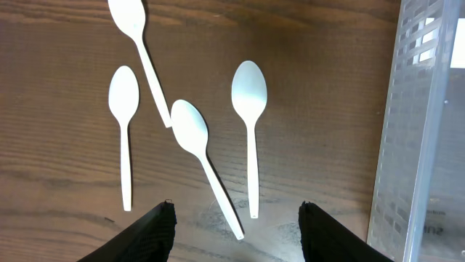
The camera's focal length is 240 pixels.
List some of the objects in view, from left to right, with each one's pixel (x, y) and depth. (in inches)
white plastic spoon: [123, 92]; 10.6 in
white plastic spoon: [128, 15]; 10.2 in
white plastic spoon: [189, 129]; 10.3 in
white plastic spoon: [249, 92]; 9.8 in
clear plastic basket: [418, 208]; 6.1 in

